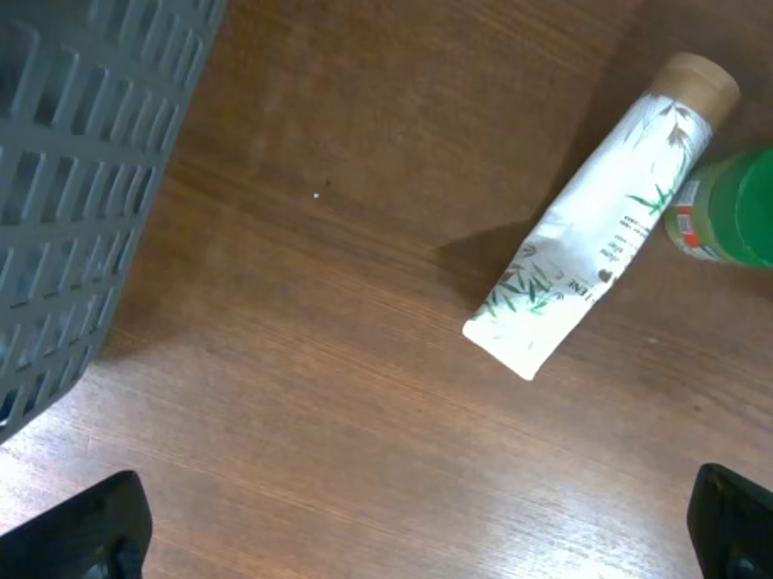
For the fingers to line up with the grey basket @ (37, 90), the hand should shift 4.9 in left.
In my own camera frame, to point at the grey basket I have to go up.
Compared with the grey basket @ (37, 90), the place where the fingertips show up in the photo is lower.
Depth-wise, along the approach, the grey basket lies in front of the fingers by 4.7 in.
